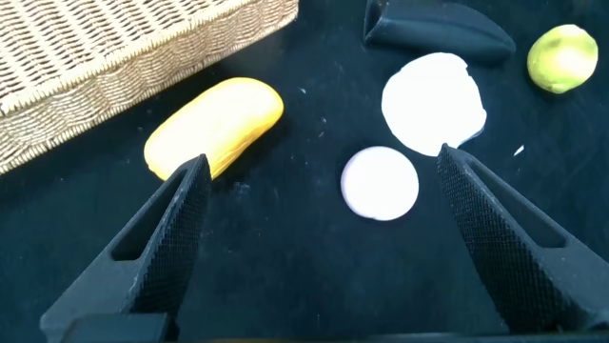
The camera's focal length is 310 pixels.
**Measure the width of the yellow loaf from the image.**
2.2 inches.

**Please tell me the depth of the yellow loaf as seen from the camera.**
9.3 inches.

